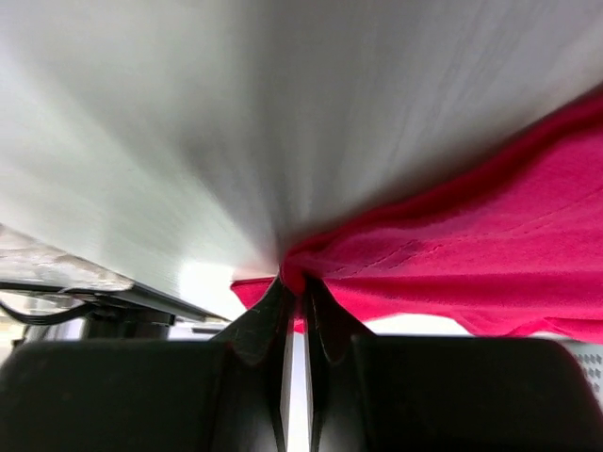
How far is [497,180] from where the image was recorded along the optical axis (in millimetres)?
63

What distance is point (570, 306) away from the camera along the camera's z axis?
0.122 metres

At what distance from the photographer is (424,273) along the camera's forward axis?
0.359 ft

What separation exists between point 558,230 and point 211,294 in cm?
18.0

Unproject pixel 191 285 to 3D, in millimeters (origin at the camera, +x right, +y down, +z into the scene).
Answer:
(-55, 32, 191)

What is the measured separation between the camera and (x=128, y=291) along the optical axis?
7.85 inches

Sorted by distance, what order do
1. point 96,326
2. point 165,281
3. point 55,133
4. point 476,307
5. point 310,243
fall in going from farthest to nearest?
point 96,326, point 165,281, point 476,307, point 310,243, point 55,133

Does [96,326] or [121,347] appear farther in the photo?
[96,326]

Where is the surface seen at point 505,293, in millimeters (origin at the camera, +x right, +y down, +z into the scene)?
(69, 23, 122)

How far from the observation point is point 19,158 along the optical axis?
0.224 feet

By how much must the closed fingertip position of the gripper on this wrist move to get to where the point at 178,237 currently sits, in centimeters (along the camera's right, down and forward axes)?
(-3.6, -1.7, -3.8)

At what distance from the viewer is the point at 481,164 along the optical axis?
0.062m

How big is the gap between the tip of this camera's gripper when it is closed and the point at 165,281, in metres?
0.075

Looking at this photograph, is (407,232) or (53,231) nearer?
(407,232)

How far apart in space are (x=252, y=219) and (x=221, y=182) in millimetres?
21

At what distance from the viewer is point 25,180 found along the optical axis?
0.078m

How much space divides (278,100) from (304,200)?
0.106 ft

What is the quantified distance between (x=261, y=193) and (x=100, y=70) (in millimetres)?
37

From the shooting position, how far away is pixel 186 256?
133mm

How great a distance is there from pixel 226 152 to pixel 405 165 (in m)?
0.030

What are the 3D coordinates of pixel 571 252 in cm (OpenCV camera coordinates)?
(6.4, 0.7, 8.5)

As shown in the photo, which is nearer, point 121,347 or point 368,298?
point 121,347

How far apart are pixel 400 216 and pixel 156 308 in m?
0.202

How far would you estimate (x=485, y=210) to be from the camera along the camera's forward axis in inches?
2.72

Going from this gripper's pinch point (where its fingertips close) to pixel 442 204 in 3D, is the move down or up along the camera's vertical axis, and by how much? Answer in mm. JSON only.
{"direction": "up", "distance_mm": 25}

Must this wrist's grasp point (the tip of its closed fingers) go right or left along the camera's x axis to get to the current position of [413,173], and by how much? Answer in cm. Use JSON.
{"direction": "right", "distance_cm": 2.0}

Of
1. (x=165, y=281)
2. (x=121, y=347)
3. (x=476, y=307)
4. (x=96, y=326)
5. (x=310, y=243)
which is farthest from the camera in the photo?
(x=96, y=326)
